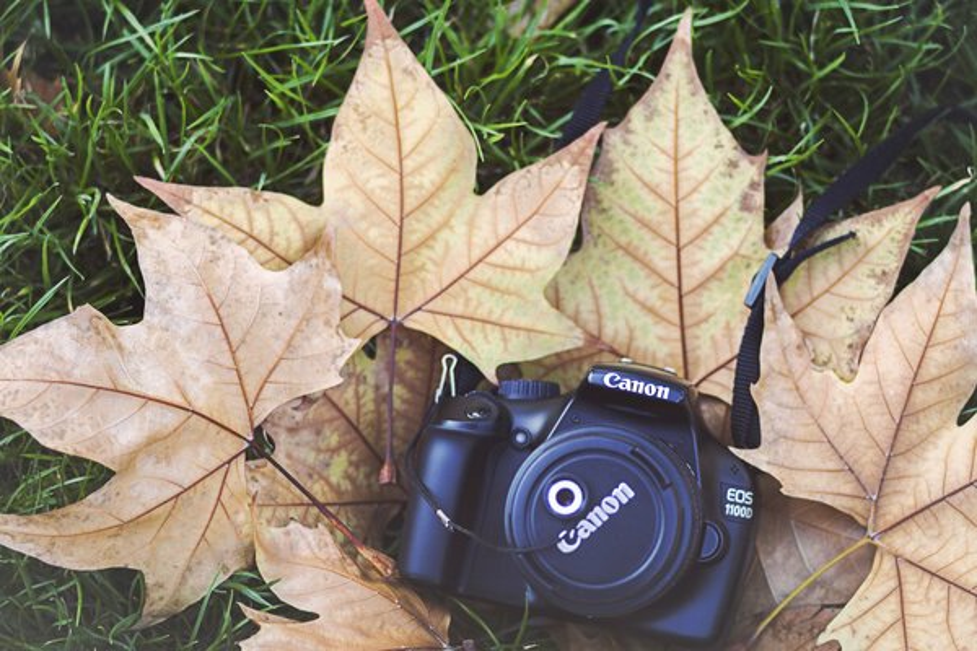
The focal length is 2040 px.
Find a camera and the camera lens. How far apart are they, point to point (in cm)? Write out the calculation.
Camera: at (585, 505), depth ≈ 74.0 cm
Camera lens: at (604, 521), depth ≈ 74.1 cm
Gap across the image ≈ 0.9 cm
Depth gap = 74.1 - 74.0 = 0.1 cm
Total distance = √(gap across the image² + depth gap²) = √(0.9² + 0.1²) = 0.9 cm
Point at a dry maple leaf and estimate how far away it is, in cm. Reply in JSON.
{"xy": [702, 246], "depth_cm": 78.4}
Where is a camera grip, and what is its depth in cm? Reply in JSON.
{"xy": [450, 497], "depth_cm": 75.0}
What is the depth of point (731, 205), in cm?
78.4
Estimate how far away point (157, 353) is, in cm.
74.6
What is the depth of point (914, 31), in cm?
86.5
